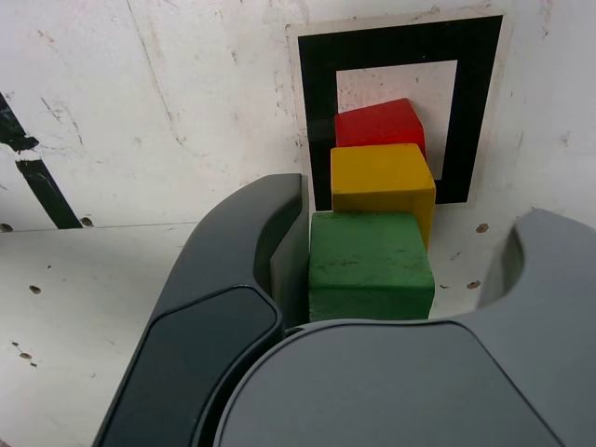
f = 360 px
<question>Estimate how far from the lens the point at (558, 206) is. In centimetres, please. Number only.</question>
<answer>23.2</answer>
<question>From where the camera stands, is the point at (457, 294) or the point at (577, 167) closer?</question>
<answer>point at (577, 167)</answer>
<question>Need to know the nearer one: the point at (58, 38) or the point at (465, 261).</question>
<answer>point at (58, 38)</answer>
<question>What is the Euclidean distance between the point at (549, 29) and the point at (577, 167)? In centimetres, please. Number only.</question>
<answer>8.7</answer>
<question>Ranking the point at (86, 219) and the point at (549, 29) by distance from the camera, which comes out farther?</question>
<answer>point at (86, 219)</answer>
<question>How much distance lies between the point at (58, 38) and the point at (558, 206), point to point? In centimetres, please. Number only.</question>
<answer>30.6</answer>
